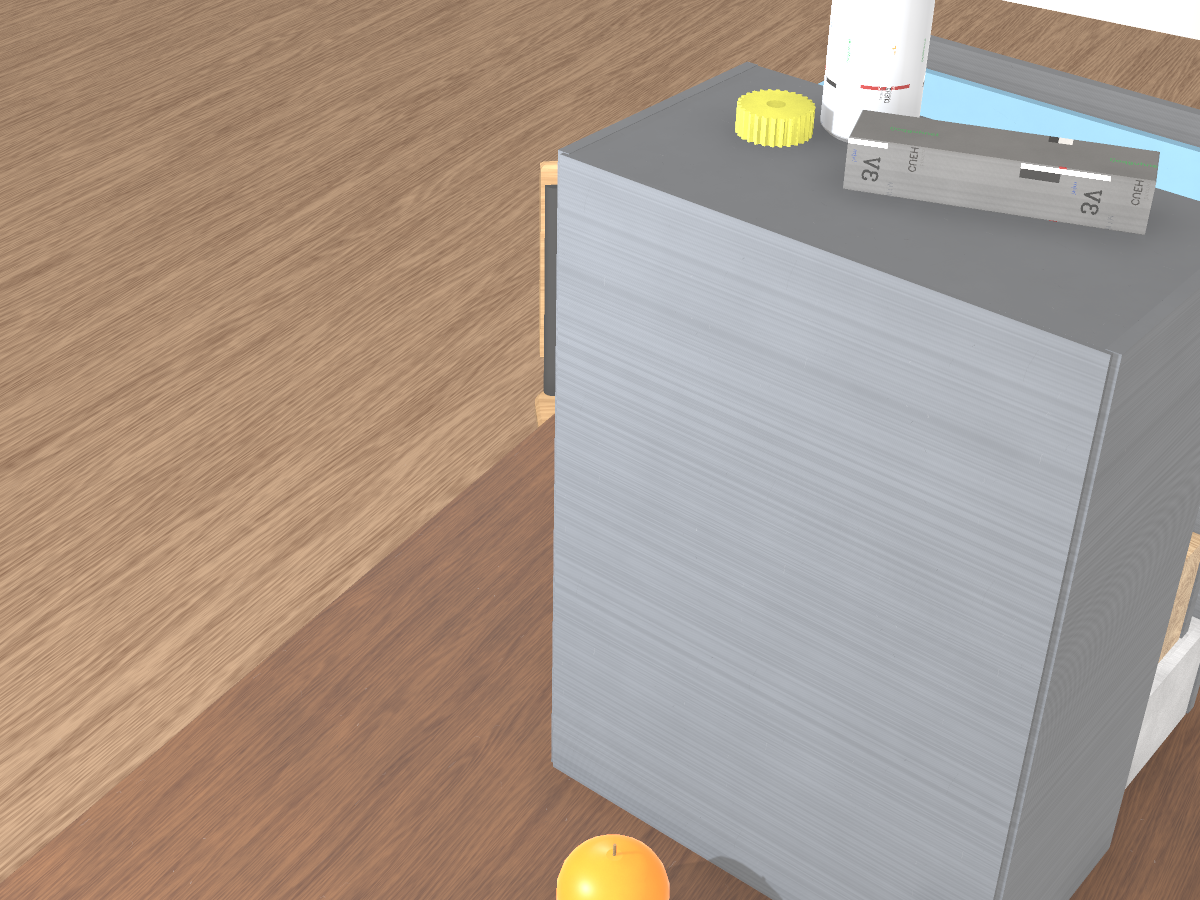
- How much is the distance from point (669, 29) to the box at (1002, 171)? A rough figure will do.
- Roughly 4.5 m
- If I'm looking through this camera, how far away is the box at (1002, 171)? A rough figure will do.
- Roughly 1.1 m
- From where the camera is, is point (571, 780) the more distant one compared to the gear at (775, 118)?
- Yes
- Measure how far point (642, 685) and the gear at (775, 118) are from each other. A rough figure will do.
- Roughly 0.4 m
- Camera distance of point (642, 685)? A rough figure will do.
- Roughly 1.3 m
